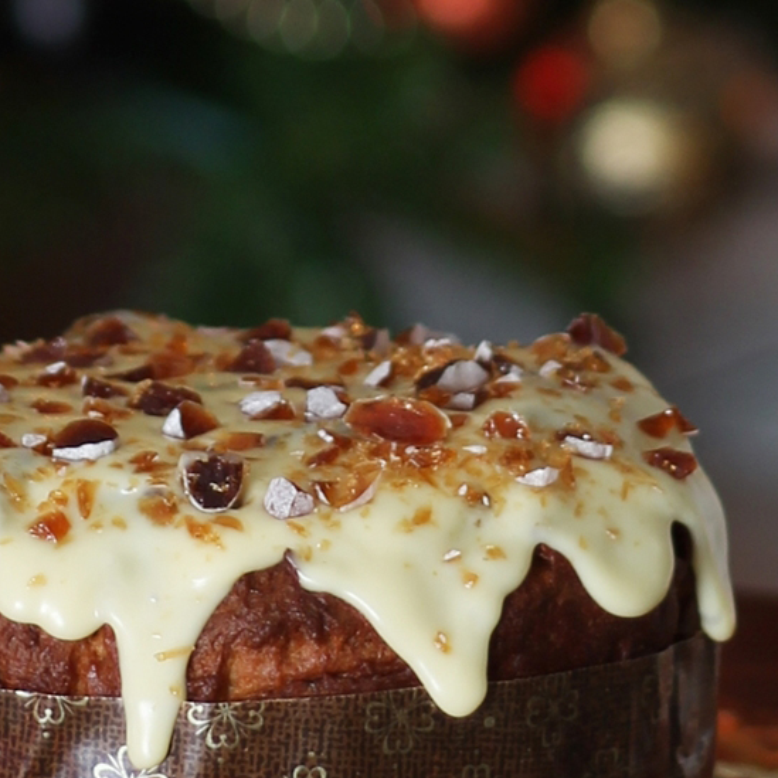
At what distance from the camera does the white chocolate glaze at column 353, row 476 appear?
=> About 55.0 cm.
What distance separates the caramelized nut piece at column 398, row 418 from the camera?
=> About 56.3 cm.
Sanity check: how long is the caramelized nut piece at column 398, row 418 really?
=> About 1.8 cm.
